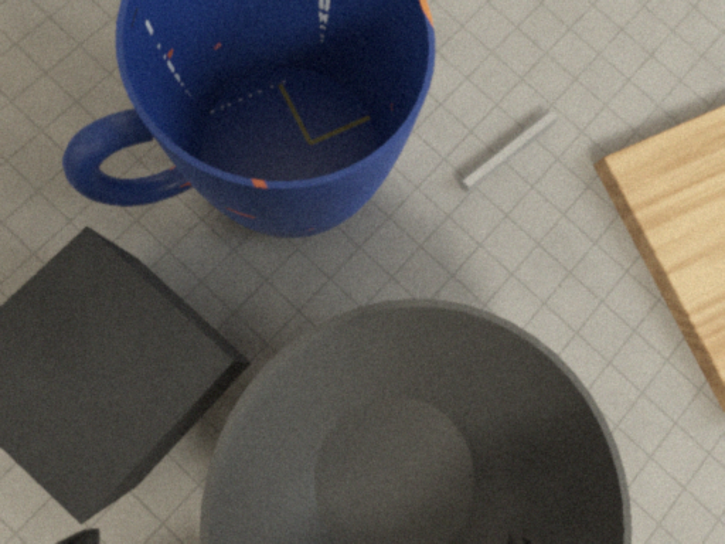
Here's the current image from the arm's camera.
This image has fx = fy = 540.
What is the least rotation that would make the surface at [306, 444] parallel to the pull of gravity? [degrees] 51
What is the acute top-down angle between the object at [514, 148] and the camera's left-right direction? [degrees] 39
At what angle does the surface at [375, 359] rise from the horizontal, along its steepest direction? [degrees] 47
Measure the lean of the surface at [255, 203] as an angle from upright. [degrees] 1
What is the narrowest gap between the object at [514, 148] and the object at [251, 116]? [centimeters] 3.3
